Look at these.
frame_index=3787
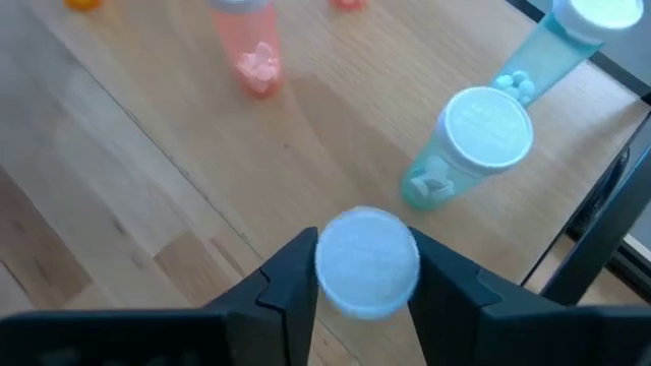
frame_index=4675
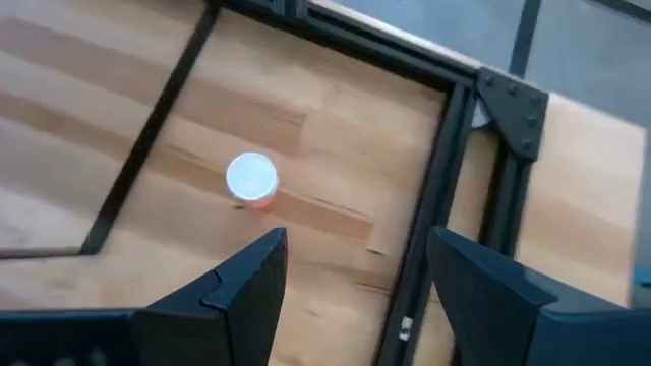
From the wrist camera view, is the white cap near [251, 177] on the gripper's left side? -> yes
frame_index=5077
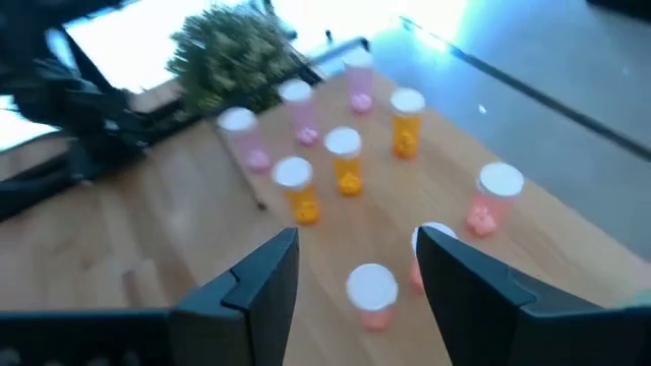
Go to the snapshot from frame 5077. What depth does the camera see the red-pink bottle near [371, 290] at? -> 16.1 centimetres
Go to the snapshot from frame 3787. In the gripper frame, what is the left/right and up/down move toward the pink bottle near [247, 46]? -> 4.6 centimetres to the left, 6.1 centimetres up
